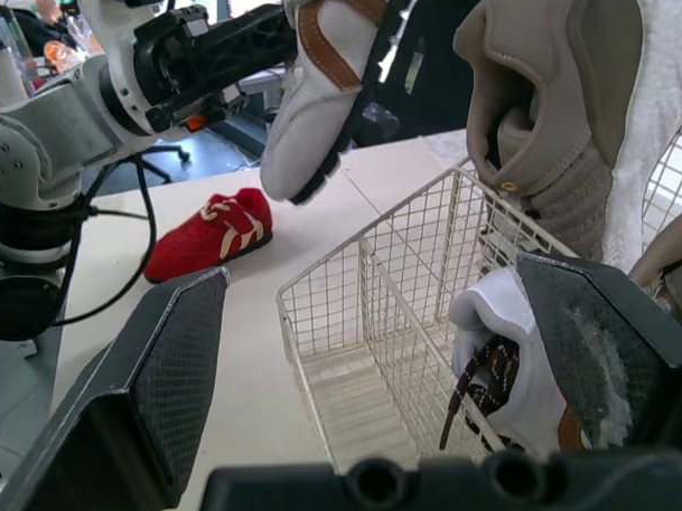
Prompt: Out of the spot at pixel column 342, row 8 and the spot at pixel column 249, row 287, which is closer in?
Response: spot at pixel column 342, row 8

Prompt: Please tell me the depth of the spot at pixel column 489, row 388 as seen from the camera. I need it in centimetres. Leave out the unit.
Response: 20.3

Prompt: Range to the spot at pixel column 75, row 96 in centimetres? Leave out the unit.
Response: 26.4

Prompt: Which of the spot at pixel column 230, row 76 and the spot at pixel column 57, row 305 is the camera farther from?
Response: spot at pixel column 57, row 305

